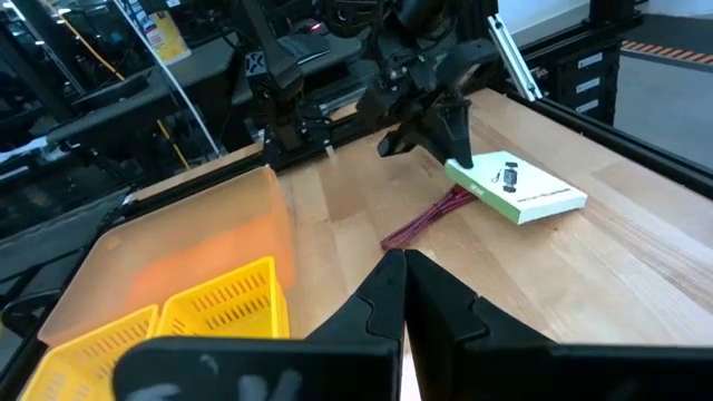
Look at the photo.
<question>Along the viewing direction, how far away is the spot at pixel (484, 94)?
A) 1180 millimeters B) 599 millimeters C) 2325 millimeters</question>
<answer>B)</answer>
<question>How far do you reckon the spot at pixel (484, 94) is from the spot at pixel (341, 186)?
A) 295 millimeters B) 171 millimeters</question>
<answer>A)</answer>
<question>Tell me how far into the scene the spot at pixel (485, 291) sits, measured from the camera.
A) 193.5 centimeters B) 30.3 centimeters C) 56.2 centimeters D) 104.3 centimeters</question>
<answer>B)</answer>
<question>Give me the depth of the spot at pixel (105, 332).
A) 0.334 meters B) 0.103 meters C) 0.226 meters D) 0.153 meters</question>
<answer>A)</answer>
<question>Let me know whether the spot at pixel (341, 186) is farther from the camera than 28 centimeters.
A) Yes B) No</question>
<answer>A)</answer>
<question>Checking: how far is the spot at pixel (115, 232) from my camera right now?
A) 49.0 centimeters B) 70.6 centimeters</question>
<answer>A)</answer>
